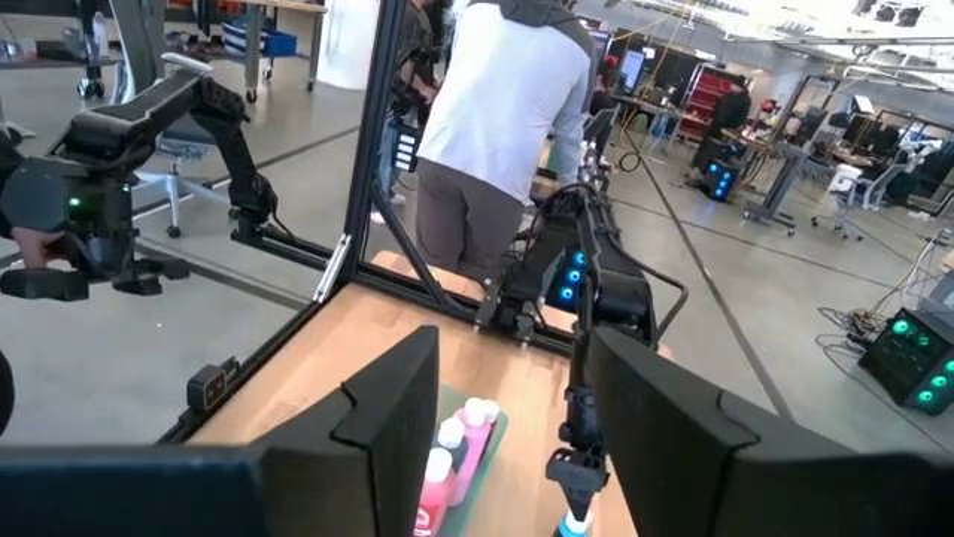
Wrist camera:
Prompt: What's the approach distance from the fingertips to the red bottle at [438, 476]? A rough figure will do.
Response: 12 inches

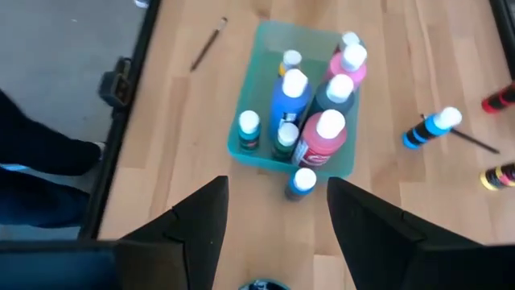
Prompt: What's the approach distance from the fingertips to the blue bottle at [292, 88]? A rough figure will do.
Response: 8 inches

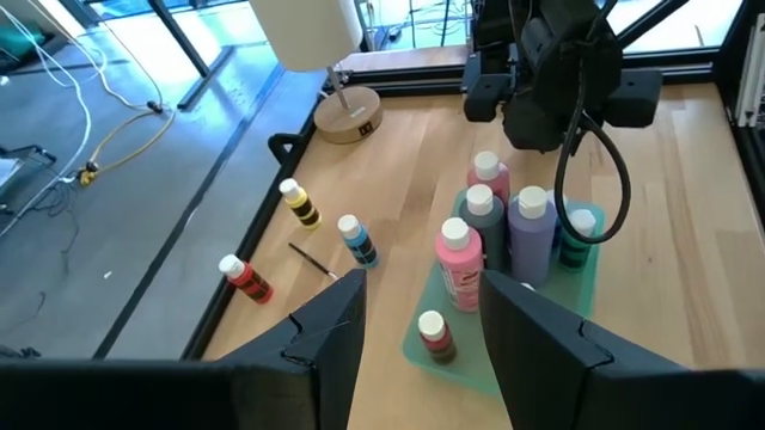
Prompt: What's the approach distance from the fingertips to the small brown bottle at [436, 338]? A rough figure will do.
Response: 10 inches

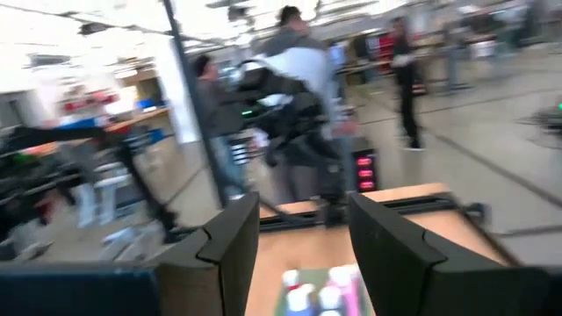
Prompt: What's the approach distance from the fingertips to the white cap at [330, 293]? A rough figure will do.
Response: 10 inches

